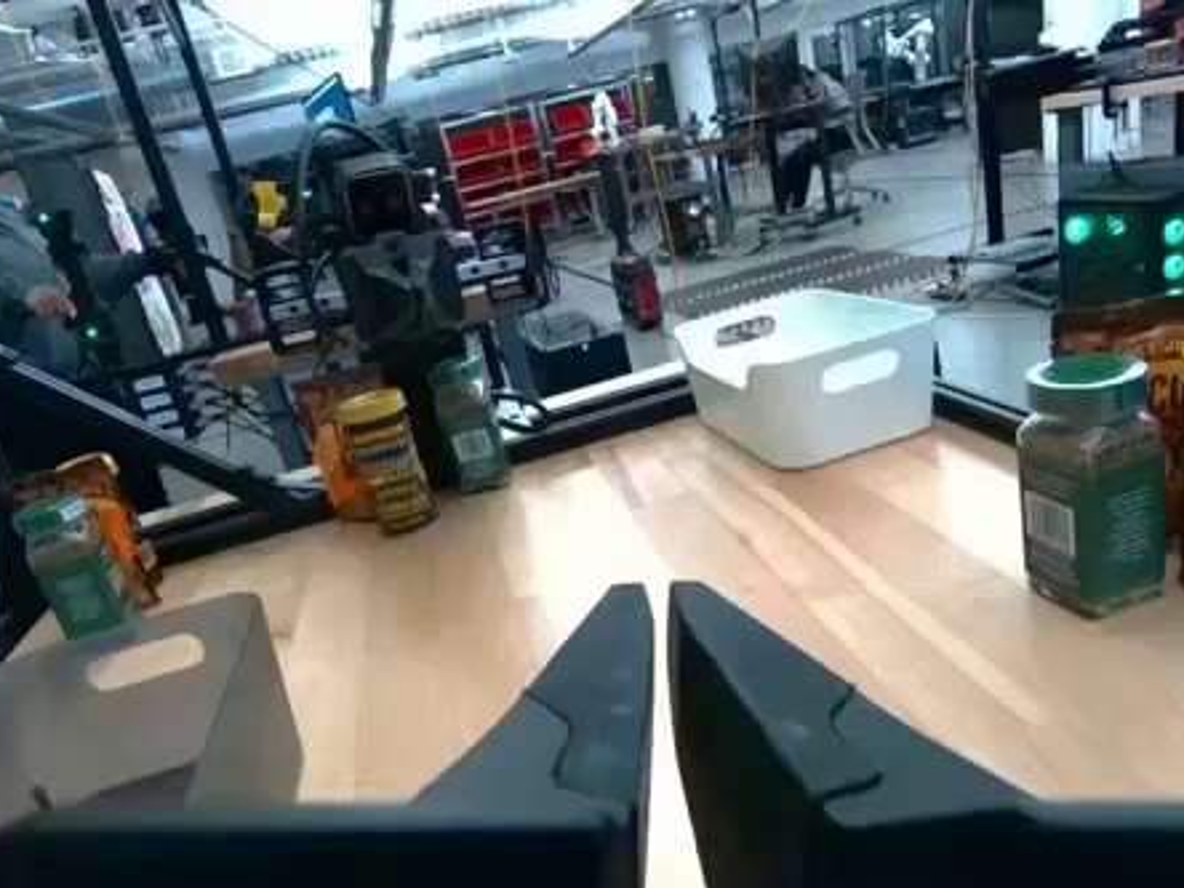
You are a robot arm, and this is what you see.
To set a cup down as far from the green-lidded jar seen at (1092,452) as possible, which side of the image should it go on, right or left?
left
If the green-lidded jar were slid straight up to the top edge of the photo, would it still be in the left half?
no
